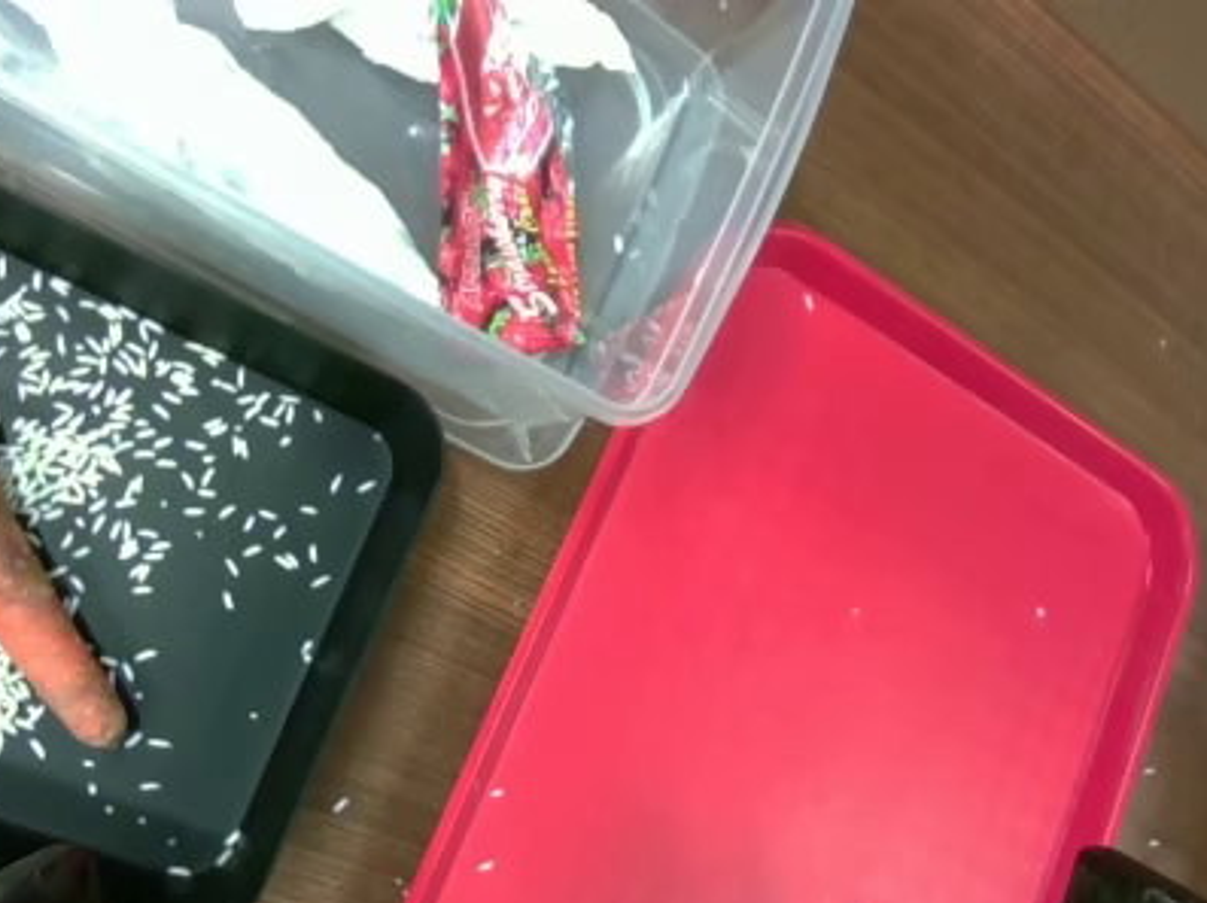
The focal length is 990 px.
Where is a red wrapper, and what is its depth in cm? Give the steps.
Position in the image: (509, 247)
Edges: (443, 178), (568, 172)
Size in pixels = sqrt((568 - 443)^2 + (178 - 172)^2) = 125 px
Actual size ≈ 4.6 cm
Depth = focal length * actual size / size in pixels = 990 * 4.6 / 125 = 36.4 cm
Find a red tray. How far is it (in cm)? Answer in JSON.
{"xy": [807, 758], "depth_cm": 41.2}
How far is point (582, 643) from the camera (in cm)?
37.9
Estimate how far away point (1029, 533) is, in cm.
45.6
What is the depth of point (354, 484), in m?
0.348
